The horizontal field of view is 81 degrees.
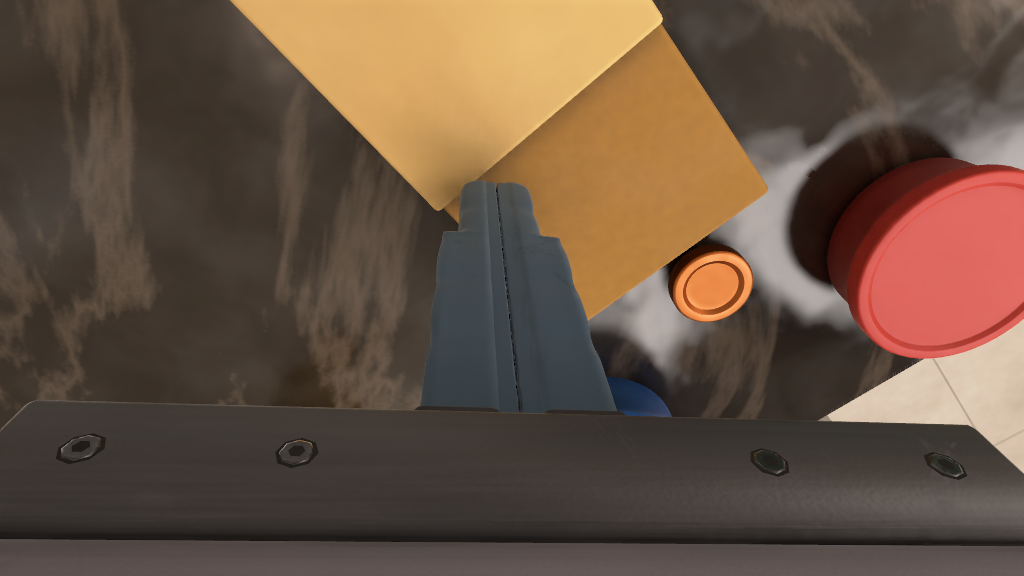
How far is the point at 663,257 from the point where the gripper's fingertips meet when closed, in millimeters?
77

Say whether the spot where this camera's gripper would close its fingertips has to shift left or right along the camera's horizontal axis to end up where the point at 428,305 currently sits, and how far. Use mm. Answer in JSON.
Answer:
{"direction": "left", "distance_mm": 36}

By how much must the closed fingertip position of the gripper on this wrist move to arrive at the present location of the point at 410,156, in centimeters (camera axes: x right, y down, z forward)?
(-2.9, -2.0, 0.0)

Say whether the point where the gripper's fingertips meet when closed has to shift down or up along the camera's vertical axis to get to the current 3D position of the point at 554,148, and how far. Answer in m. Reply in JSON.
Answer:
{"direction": "up", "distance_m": 0.026}

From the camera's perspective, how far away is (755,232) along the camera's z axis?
0.294m

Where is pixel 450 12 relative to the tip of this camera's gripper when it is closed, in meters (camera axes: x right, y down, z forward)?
(-0.013, -0.061, -0.021)

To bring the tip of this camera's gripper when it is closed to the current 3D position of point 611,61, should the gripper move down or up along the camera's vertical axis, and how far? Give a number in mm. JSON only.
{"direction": "up", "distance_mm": 49}

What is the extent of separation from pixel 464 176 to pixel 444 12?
0.053 metres

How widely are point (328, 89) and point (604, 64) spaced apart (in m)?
0.091

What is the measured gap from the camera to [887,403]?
4.570 ft

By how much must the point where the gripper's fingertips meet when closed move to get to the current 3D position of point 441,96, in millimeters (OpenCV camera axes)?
(-17, -38, -9)

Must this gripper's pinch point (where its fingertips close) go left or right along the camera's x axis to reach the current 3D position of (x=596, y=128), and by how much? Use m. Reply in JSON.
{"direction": "right", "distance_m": 0.037}

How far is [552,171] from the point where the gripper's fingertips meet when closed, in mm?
32

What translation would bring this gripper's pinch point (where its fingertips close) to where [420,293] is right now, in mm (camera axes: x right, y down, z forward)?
(-40, 28, 93)

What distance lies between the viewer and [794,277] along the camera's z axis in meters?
0.307

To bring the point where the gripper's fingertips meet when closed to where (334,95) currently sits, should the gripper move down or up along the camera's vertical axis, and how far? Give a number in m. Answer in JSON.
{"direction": "up", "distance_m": 0.038}

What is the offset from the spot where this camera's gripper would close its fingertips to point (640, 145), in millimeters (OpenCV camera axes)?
(53, -27, 12)

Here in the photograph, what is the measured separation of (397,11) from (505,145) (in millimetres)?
54

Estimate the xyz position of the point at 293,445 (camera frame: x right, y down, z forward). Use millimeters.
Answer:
(-26, 19, 71)

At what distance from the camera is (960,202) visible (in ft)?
0.827
